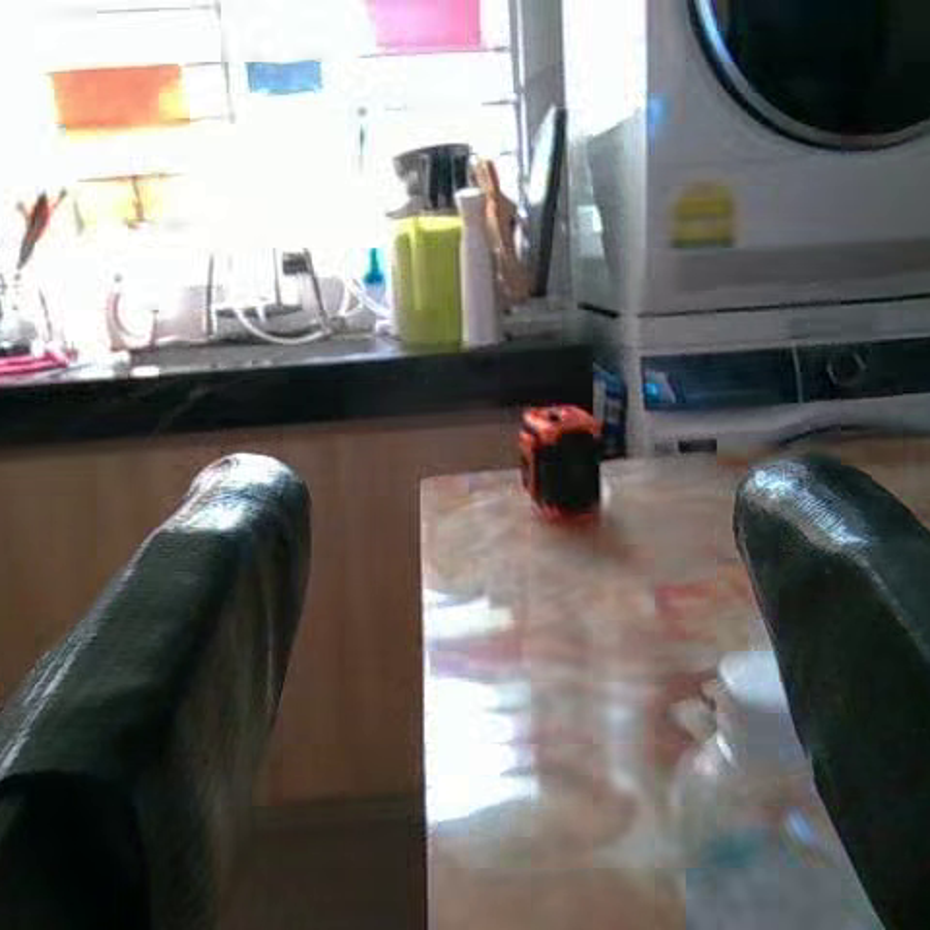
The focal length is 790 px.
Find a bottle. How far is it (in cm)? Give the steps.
Position in the image: (479, 314)
Opposite edges: (475, 188), (481, 345)
Apparent span = sqrt((481 - 475)^2 + (345 - 188)^2) = 157 px
True span ≈ 21.8 cm
Depth = focal length * true span / apparent span = 790 * 21.8 / 157 = 109.7 cm
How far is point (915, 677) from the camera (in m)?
0.066
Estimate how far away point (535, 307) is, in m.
1.206
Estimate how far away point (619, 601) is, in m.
0.543
